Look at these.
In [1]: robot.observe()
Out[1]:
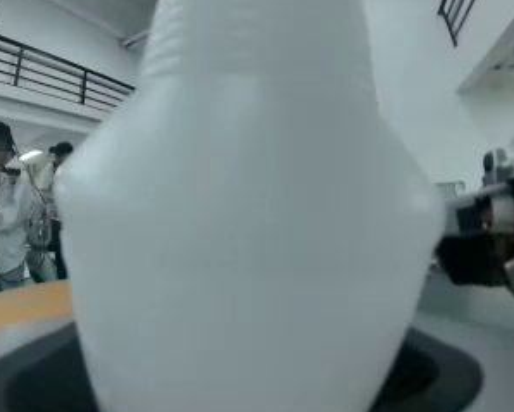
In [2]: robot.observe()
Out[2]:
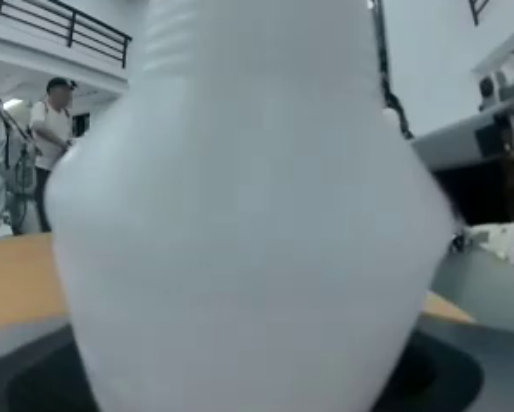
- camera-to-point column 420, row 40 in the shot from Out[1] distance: 2.57 meters
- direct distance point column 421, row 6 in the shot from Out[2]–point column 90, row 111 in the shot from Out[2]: 5.03 meters
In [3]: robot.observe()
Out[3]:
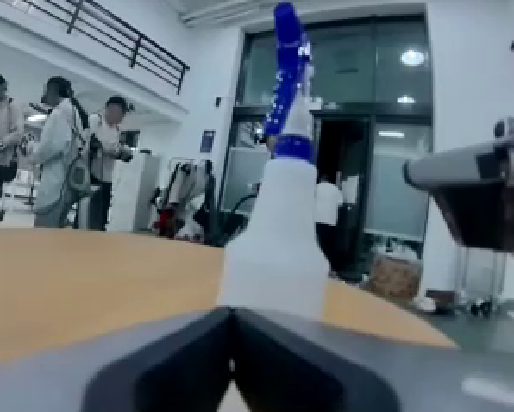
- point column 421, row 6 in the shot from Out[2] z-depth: 2.34 meters
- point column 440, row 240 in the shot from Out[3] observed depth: 2.75 meters
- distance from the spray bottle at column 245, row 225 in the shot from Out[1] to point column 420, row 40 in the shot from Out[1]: 3.75 meters
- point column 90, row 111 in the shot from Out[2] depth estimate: 3.66 meters
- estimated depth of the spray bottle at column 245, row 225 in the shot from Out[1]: 0.06 meters
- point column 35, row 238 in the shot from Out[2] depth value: 0.46 meters
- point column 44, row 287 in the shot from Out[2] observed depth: 0.26 meters
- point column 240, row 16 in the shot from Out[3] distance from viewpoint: 3.52 meters
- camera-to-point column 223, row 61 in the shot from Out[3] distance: 3.77 meters
